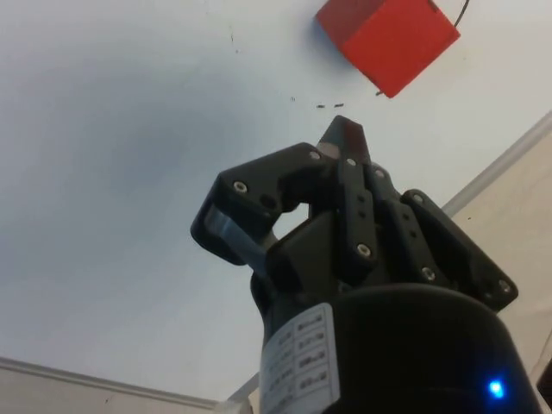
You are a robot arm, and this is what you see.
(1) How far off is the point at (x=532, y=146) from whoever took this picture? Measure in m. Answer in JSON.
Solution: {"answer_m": 0.420}
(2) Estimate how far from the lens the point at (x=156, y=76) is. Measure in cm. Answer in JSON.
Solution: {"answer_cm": 32.8}
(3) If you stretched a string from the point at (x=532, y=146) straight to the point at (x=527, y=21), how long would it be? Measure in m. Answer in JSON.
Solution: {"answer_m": 0.111}
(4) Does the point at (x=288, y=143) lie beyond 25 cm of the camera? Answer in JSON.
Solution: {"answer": true}
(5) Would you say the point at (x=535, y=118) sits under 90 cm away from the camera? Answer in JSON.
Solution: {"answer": true}
